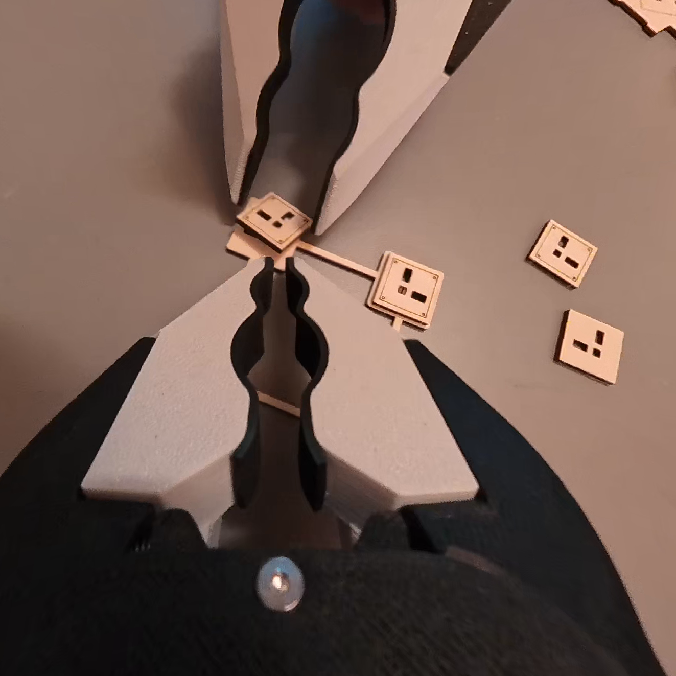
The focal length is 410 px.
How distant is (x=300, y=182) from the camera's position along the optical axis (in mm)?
169

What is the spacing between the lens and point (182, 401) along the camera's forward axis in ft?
0.251

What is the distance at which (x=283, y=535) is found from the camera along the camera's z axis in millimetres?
140

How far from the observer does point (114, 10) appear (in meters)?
0.168

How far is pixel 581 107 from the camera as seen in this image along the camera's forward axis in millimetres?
209

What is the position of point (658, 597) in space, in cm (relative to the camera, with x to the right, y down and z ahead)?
(10.3, 8.4, 16.3)

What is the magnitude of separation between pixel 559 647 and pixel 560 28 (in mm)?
274

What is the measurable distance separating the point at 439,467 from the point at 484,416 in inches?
0.61

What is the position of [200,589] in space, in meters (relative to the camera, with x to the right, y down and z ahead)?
(-0.017, 0.030, 0.050)

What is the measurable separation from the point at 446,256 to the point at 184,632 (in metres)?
0.157

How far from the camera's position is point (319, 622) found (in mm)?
50

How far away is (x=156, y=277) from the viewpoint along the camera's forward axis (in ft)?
0.483

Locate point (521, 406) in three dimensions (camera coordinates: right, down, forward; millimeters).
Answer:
(66, 24, 168)

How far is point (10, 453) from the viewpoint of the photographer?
125 mm

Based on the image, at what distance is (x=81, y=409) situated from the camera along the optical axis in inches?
2.85
